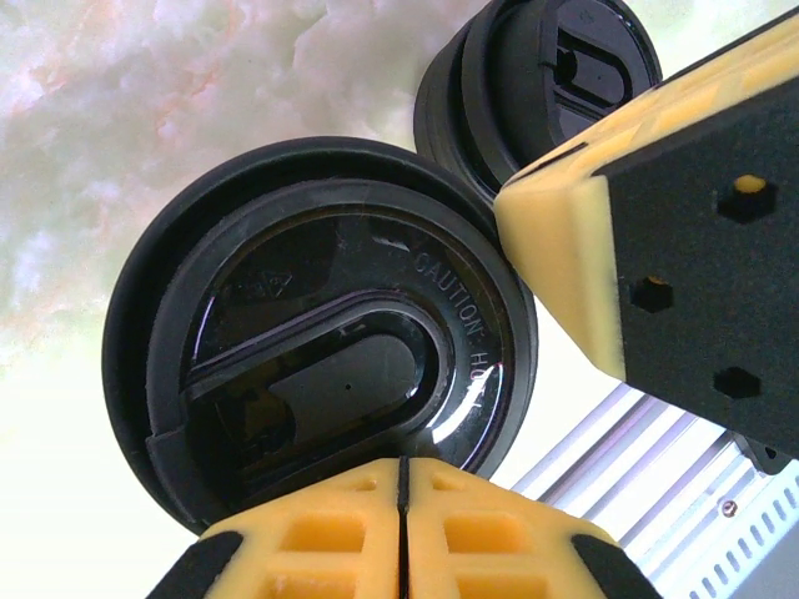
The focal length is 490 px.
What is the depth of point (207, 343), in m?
0.084
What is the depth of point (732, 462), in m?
0.289
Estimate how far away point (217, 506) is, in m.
0.084
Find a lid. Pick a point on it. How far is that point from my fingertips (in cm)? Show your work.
Where the fingertips would meet: at (405, 452), depth ≈ 9.5 cm
Lid: at (320, 315), depth ≈ 8.8 cm
Ahead = object depth - fingertip depth = 8.8 - 9.5 = -0.7 cm
Right of the fingertips ≈ -1.5 cm
Down from the fingertips ≈ -2.7 cm
Distance = √(ahead² + right² + down²) = √((-0.7)² + (-1.5)² + (-2.7)²) = 3.2 cm
